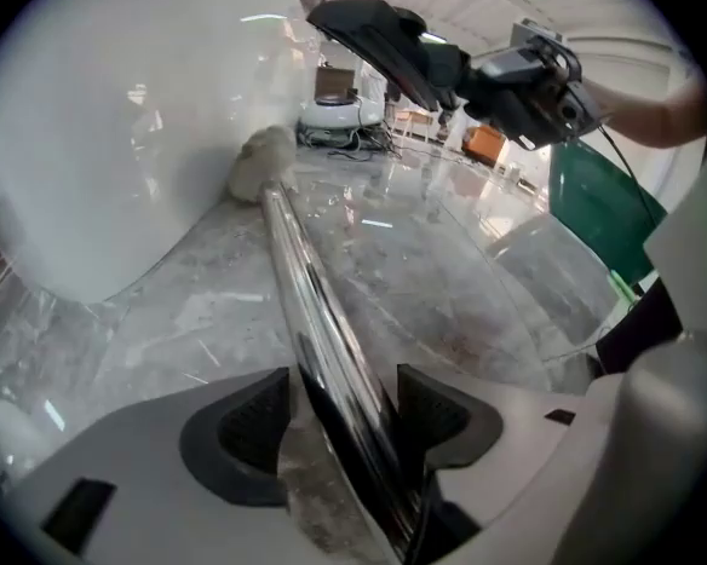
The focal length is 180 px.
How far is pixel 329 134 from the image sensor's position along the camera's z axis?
2.004 feet

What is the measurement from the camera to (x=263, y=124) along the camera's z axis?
303mm

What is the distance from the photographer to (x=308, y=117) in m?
0.584

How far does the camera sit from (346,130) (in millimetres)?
611

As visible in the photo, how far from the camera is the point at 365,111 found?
22.44 inches

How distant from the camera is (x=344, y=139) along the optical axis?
0.624 metres

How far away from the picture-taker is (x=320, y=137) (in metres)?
0.613
